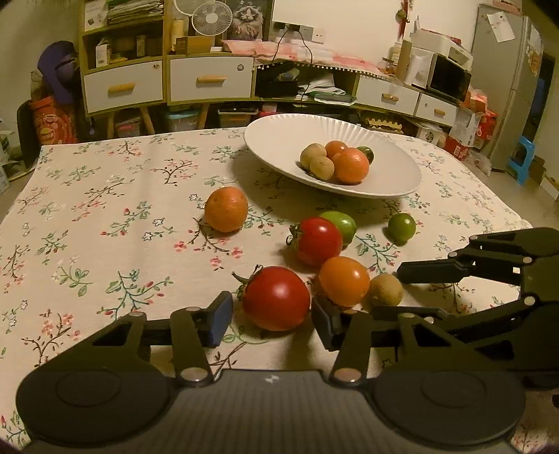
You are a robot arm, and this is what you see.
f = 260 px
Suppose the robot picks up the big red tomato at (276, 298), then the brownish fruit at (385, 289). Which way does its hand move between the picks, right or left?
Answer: Right
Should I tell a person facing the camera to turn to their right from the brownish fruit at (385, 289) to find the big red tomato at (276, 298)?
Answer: Yes
